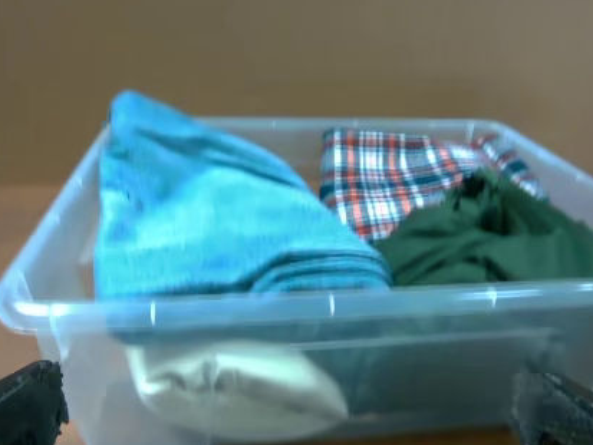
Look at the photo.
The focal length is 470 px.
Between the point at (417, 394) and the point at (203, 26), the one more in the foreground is the point at (417, 394).
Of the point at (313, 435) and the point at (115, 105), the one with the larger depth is the point at (115, 105).
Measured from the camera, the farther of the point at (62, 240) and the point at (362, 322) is the point at (62, 240).
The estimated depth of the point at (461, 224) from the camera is 29.4 centimetres.
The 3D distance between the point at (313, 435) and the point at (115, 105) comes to 28.7 centimetres.
